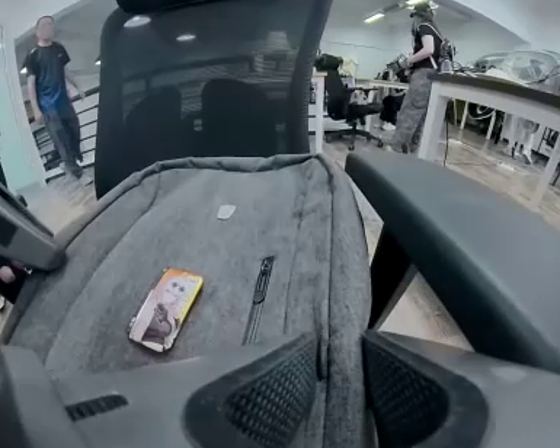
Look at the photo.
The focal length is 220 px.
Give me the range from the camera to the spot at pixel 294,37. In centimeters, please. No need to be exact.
34 cm.
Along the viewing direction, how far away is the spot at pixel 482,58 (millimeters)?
464 mm.
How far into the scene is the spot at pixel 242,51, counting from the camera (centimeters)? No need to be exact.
36 cm.
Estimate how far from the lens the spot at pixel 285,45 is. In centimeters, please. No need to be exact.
35 cm.
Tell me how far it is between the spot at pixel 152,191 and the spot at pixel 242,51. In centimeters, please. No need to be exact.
30 cm.
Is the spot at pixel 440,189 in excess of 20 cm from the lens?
No.
